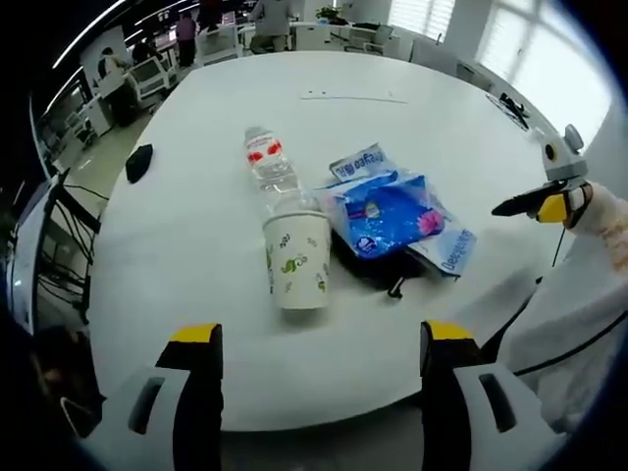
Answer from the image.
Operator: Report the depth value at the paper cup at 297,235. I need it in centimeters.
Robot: about 17.4 centimeters
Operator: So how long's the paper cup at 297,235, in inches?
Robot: about 3.2 inches
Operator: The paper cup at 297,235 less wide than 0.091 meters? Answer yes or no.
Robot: yes
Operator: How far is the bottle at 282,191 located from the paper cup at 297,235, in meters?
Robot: about 0.118 meters
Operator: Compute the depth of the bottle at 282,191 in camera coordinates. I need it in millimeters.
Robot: about 272 millimeters
